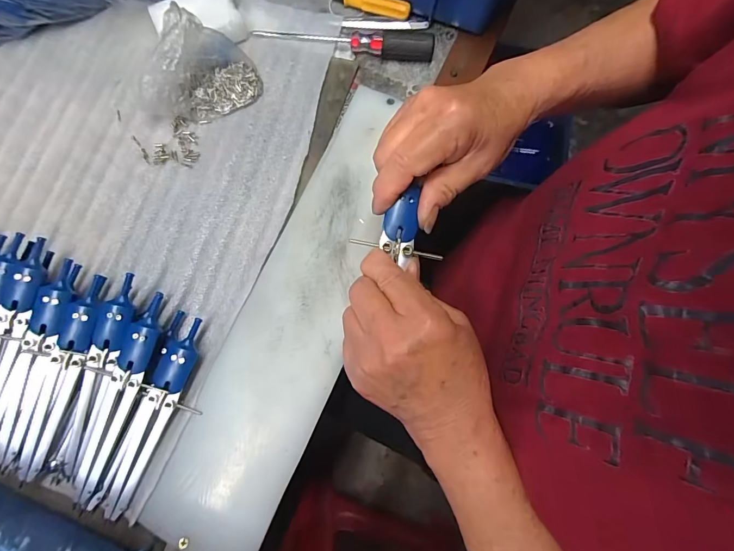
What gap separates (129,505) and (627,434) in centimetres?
31.0

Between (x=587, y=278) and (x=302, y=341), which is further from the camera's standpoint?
(x=302, y=341)

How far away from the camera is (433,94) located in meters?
0.212

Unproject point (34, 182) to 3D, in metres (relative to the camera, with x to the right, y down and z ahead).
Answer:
(-0.299, -0.084, 0.316)

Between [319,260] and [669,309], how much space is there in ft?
0.734

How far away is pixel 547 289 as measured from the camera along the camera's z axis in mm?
221

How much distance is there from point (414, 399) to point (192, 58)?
13.41 inches

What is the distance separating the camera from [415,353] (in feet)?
0.622

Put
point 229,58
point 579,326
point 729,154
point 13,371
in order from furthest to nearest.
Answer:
1. point 229,58
2. point 13,371
3. point 579,326
4. point 729,154

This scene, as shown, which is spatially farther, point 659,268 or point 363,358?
point 363,358

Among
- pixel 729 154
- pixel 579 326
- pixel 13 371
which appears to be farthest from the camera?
pixel 13 371

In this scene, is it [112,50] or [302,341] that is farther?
[112,50]

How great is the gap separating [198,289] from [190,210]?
2.85 inches

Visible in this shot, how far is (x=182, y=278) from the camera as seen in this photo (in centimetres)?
30.5

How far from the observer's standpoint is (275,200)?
1.055 feet

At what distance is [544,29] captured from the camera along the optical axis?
1.243 meters

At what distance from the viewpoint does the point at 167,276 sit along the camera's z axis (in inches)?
11.96

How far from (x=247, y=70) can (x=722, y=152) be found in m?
0.346

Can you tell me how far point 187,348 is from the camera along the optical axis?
273 mm

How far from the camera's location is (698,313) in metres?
0.152

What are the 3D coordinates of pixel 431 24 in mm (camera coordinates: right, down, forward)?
(64, -255, 378)

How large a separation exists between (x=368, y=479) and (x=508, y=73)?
93.1 centimetres

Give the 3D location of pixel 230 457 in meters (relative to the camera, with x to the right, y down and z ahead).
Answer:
(-0.101, 0.133, 0.271)
